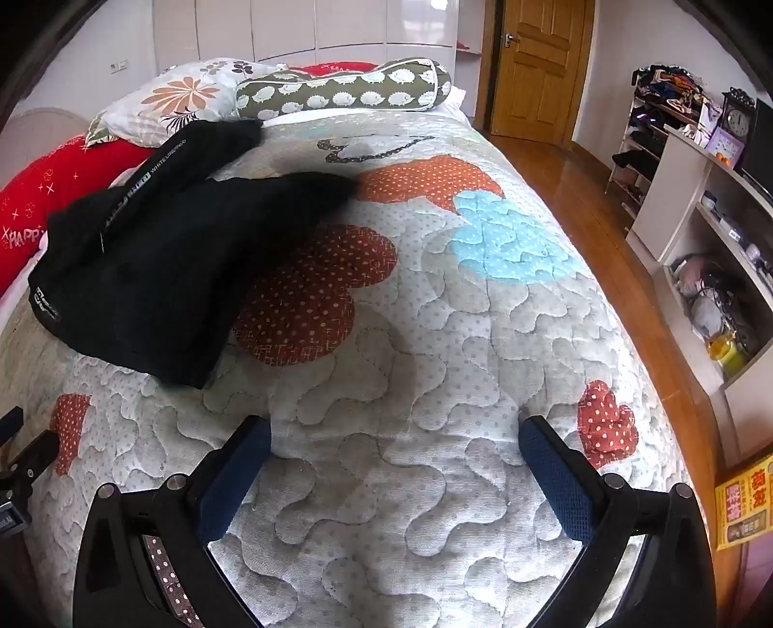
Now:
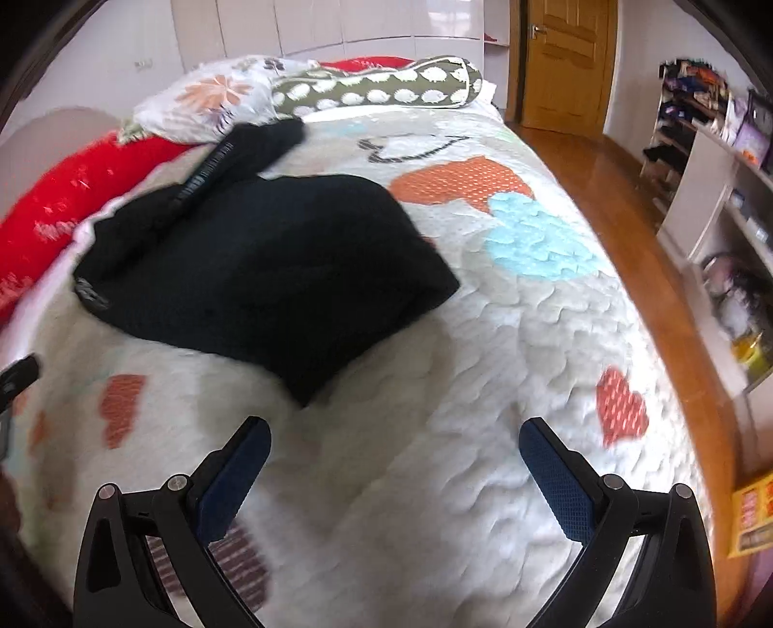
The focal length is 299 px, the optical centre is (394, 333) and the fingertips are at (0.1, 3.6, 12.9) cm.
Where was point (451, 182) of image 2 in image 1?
[413, 179]
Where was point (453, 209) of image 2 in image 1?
[414, 208]
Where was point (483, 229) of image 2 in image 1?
[448, 229]
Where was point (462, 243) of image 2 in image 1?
[424, 243]
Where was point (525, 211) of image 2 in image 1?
[494, 210]
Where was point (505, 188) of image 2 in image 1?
[472, 186]
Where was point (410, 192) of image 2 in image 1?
[367, 190]
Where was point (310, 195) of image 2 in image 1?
[263, 197]
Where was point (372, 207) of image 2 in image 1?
[327, 207]
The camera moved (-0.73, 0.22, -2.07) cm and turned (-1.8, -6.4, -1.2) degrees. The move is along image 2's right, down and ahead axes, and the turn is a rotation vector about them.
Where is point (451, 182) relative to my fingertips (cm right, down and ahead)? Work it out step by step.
Same point in image 1: (413, 179)
Lens distortion: too large to triangulate
Depth ≈ 21.2 cm
Right of the camera ≈ 4.5 cm
Down from the camera ≈ -11.9 cm
Offset = (right, down, depth) - fingertips = (4.5, -11.9, 21.2) - (0.1, 3.6, 12.9) = (4.4, -15.5, 8.3) cm
If I closed now, would that point be between the fingertips? no
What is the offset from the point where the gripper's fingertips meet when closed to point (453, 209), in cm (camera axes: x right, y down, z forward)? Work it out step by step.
Same point in image 1: (414, 208)
Lens distortion: too large to triangulate
Depth ≈ 19.3 cm
Right of the camera ≈ 4.1 cm
Down from the camera ≈ -8.6 cm
Offset = (right, down, depth) - fingertips = (4.1, -8.6, 19.3) - (0.1, 3.6, 12.9) = (4.0, -12.2, 6.4) cm
If I closed now, would that point be between the fingertips? no
